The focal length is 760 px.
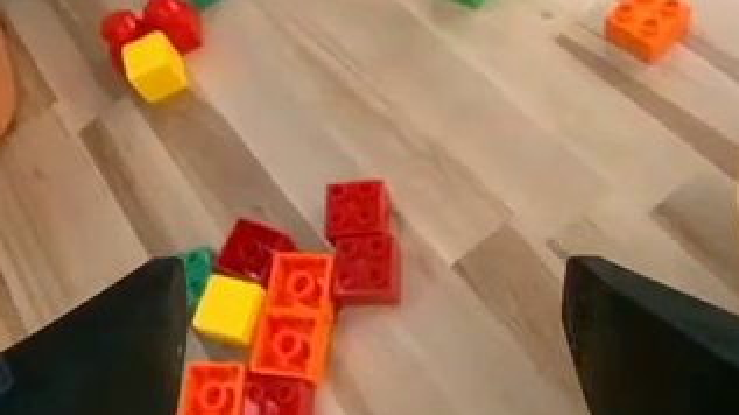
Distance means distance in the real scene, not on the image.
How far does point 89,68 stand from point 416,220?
11.09 inches

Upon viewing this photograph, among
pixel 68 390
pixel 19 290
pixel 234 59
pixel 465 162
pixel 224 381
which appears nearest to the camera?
pixel 68 390

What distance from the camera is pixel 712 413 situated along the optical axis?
0.253ft

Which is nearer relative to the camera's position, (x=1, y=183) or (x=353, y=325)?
(x=353, y=325)

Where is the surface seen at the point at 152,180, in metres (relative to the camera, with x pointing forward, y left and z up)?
(0.478, 0.140, 0.018)

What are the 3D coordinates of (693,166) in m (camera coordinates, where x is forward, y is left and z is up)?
(0.395, -0.163, 0.021)

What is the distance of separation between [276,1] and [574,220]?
10.15 inches

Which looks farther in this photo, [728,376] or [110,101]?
[110,101]

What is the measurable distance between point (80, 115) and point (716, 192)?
403mm

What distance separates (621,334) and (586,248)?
0.308 meters

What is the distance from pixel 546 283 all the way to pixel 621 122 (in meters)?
0.100

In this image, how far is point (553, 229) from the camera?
1.312 ft

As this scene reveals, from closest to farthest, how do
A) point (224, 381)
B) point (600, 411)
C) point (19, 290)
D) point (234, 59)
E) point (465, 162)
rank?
point (600, 411)
point (224, 381)
point (465, 162)
point (19, 290)
point (234, 59)

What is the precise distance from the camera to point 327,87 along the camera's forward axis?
476 mm

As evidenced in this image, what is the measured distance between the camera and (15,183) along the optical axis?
508mm

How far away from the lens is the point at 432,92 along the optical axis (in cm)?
45.5

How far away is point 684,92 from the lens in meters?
0.414

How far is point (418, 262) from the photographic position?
0.410 metres

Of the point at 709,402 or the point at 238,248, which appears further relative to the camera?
the point at 238,248

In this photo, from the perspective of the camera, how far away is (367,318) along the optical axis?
403 mm

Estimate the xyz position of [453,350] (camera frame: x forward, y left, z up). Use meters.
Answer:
(0.386, -0.041, -0.071)

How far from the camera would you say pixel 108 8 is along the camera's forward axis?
0.562 meters

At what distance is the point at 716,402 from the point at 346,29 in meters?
0.440
